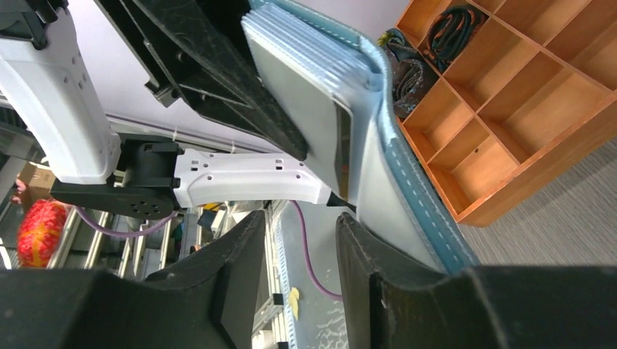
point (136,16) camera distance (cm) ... 13.4
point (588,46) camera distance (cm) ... 30.4
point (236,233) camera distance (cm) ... 11.0
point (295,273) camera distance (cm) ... 76.0
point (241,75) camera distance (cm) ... 14.2
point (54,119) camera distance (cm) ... 27.4
